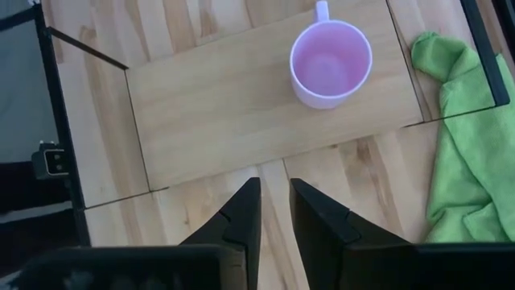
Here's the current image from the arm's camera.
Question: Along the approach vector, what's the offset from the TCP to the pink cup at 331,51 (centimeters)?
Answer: Approx. 26.2 centimeters.

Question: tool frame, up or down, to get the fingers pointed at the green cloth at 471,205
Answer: Down.

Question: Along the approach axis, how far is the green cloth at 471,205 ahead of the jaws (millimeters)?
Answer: Approx. 218 millimeters.

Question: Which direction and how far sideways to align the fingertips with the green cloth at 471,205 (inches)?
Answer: Right 11.6 inches.

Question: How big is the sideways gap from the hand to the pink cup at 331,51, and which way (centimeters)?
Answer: Right 8.7 centimeters.

